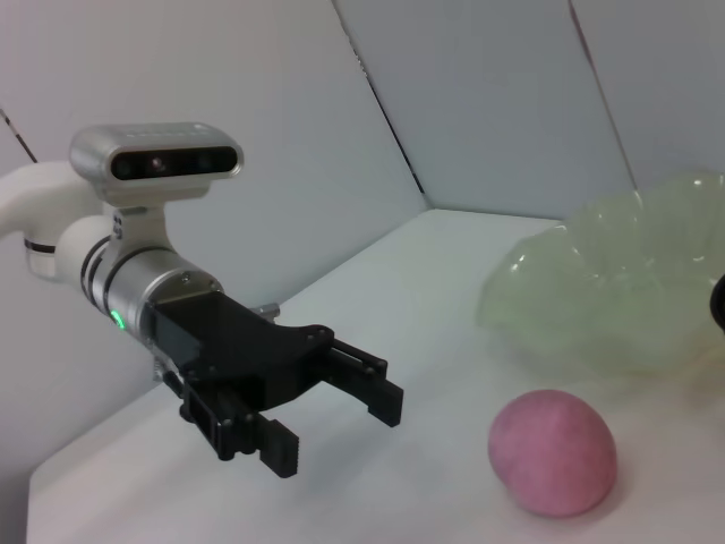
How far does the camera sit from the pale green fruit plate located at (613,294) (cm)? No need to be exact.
54 cm
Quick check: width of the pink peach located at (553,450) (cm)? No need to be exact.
6 cm
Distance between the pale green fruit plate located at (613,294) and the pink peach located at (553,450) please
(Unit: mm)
219 mm
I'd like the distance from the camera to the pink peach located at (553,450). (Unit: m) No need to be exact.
0.36 m
